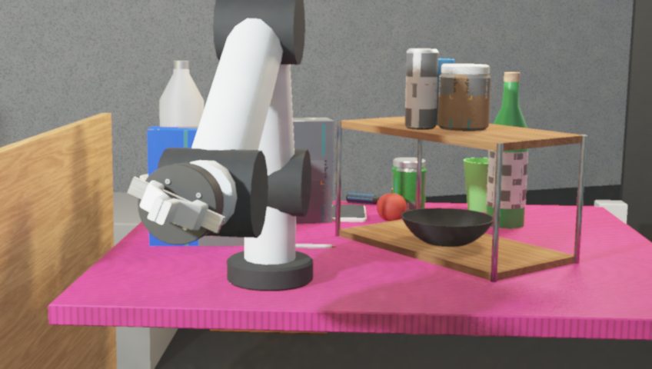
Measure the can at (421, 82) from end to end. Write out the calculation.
Real span ≈ 13.4 cm
Edge pixels: (420, 129), (422, 49)
Span in pixels = sqrt((422 - 420)^2 + (129 - 49)^2) = 80 px
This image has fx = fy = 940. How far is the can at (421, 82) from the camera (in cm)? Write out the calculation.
Depth = focal length * real span / span in pixels = 940 * 13.4 / 80 = 157.4 cm
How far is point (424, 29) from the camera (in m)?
5.583
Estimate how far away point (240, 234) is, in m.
1.069
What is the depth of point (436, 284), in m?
1.439
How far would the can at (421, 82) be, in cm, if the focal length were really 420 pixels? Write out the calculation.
Depth = focal length * real span / span in pixels = 420 * 13.4 / 80 = 70.3 cm
